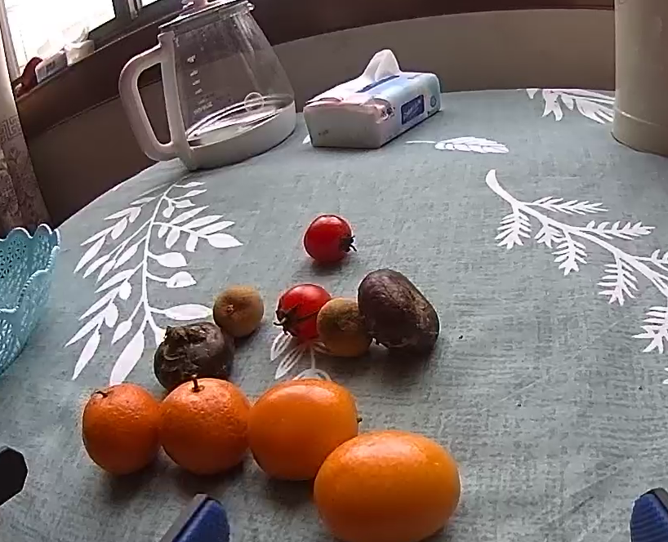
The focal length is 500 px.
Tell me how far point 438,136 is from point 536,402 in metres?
0.34

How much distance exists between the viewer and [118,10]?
928mm

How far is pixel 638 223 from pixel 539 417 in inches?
6.63

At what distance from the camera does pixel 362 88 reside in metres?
0.50

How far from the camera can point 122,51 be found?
0.85 meters

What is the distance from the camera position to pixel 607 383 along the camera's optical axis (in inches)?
6.82

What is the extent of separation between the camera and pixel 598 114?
18.13 inches

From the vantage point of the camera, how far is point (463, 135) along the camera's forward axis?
1.496 feet

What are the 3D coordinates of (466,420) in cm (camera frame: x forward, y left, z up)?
(17.9, -5.0, -5.6)

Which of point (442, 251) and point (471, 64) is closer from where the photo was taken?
point (442, 251)

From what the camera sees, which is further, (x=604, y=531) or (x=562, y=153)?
(x=562, y=153)

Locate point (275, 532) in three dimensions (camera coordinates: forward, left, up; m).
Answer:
(0.155, 0.023, -0.087)

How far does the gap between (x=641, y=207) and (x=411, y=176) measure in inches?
6.72

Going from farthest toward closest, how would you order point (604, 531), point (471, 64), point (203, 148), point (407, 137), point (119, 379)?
point (471, 64)
point (203, 148)
point (407, 137)
point (119, 379)
point (604, 531)

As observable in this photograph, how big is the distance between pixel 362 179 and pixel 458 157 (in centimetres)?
7.9

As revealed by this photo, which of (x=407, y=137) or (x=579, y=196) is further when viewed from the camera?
(x=407, y=137)

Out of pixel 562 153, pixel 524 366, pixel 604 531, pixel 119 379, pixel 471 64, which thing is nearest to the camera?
pixel 604 531

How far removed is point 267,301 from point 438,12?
22.08 inches

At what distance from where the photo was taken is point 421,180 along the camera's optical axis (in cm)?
37.1

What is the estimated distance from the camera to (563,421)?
0.541 ft

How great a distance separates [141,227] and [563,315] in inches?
14.84

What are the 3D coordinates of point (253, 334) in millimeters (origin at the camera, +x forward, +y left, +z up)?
(264, 43, -32)

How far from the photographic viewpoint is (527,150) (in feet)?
1.25
